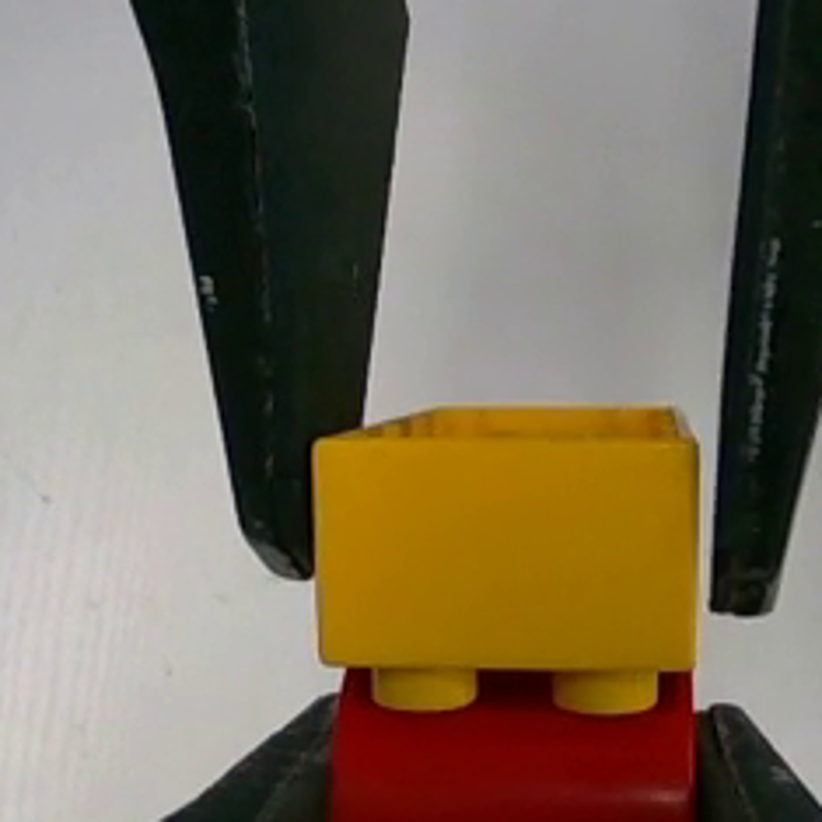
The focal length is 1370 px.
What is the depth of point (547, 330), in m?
0.488
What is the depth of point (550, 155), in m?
0.527
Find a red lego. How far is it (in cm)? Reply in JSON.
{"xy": [512, 792], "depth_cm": 11.4}
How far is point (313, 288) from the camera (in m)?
0.117
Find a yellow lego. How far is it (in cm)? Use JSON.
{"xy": [501, 536], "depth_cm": 11.0}
